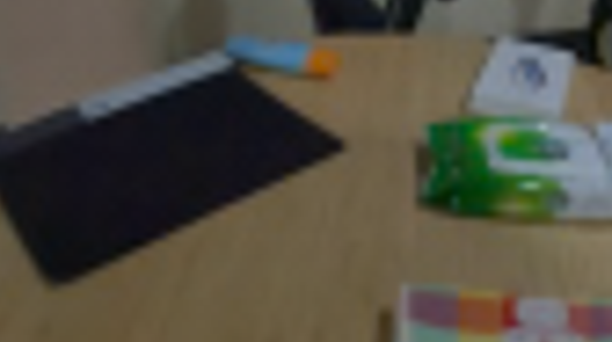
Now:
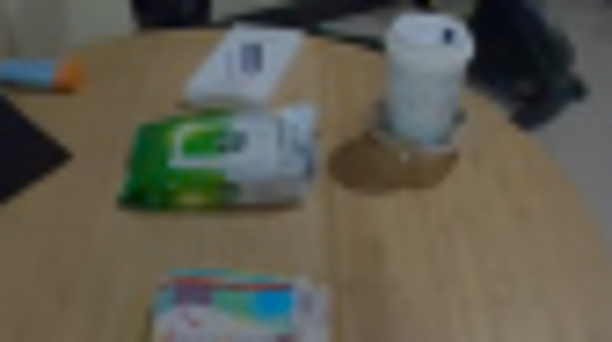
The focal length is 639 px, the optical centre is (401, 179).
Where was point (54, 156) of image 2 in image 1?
[324, 144]
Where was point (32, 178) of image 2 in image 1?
[301, 164]
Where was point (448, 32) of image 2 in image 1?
out of view
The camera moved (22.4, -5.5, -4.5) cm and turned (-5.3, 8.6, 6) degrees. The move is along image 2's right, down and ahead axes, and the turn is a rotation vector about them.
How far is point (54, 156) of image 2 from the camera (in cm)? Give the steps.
In image 1: (324, 144)
Lens distortion: too large to triangulate
Depth ≈ 66.6 cm
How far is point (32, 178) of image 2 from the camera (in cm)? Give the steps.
In image 1: (301, 164)
Lens distortion: too large to triangulate
Depth ≈ 63.4 cm
